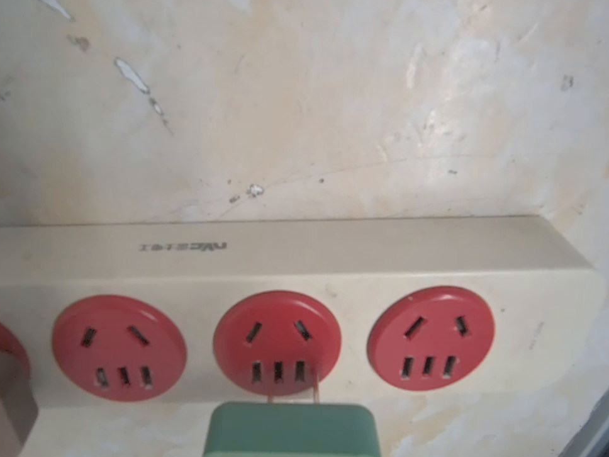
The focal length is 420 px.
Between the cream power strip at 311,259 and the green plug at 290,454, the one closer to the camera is the green plug.
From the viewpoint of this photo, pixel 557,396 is 19 cm away.
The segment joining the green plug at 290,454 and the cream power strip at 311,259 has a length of 5 cm.
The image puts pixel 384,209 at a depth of 13 cm.
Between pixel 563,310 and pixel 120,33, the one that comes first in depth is pixel 120,33.
